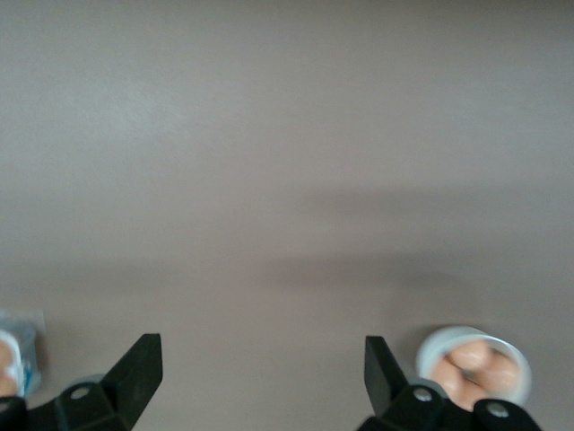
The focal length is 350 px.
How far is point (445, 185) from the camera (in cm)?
39.6
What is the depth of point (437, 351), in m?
0.39
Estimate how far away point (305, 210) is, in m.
0.40
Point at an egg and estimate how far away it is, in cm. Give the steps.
Location: (471, 355)
Edges: (455, 364), (489, 347)
Apparent span = √((489 − 455)² + (364 − 347)²) = 38 px
Physical span ≈ 4.3 cm
Depth = focal length × physical span / apparent span = 350 × 4.3 / 38 = 39.6 cm
